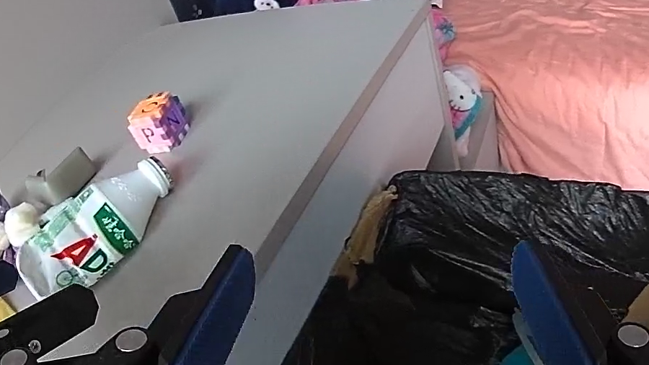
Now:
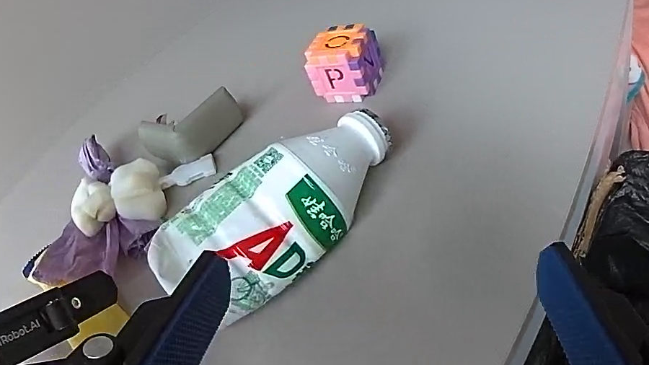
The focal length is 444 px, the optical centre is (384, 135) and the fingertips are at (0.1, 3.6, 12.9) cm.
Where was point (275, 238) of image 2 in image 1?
[87, 245]
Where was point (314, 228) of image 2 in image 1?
[111, 238]
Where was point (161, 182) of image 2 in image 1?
[39, 219]
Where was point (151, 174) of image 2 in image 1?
[32, 213]
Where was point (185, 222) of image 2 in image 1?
[38, 238]
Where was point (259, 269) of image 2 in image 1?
[77, 265]
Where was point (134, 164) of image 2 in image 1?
[19, 206]
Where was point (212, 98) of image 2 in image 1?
[70, 156]
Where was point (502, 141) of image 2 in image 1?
[249, 172]
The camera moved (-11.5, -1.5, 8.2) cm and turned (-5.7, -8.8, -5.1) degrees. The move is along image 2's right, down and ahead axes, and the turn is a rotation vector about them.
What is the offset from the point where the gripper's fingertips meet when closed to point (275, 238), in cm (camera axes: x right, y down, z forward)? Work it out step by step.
In image 1: (87, 245)
Lens distortion: too large to triangulate
Depth by eye ≈ 19.1 cm
Right of the camera ≈ -4.9 cm
Down from the camera ≈ 4.6 cm
Offset = (right, down, depth) − fingertips = (-4.9, 4.6, 19.1) − (0.1, 3.6, 12.9) = (-5.0, 1.0, 6.2) cm
Would closing now pinch that exact spot? no
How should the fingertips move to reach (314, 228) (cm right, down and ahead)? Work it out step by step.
In image 1: (111, 238)
Lens distortion: too large to triangulate
Depth by eye ≈ 19.9 cm
Right of the camera = (x − centre x) × depth ÷ focal length = (314 − 384) × 19.9 ÷ 444 = -3.1 cm
Down from the camera = (y − centre y) × depth ÷ focal length = (228 − 135) × 19.9 ÷ 444 = 4.2 cm
Offset = (right, down, depth) − fingertips = (-3.1, 4.2, 19.9) − (0.1, 3.6, 12.9) = (-3.2, 0.6, 7.0) cm
Would closing now pinch that exact spot? no
